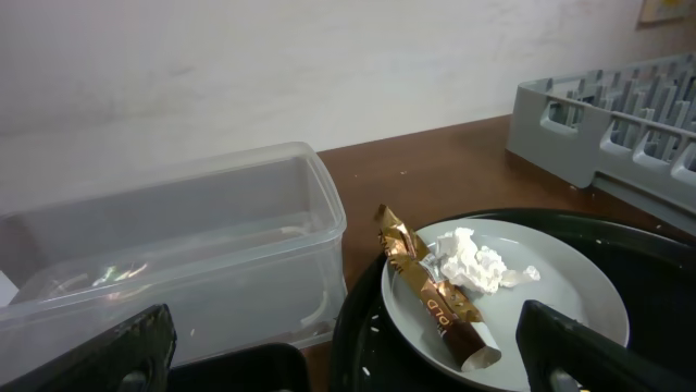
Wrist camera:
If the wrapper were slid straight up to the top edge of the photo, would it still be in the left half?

No

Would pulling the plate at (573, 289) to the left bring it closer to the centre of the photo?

Yes

